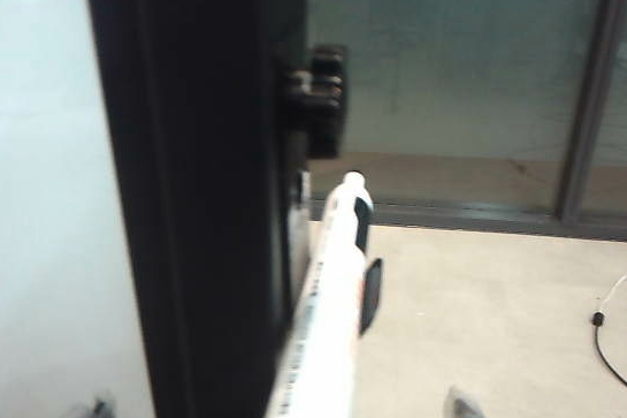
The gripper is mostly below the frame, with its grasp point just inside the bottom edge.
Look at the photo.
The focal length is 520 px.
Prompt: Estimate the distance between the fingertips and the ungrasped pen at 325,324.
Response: 2.1 cm.

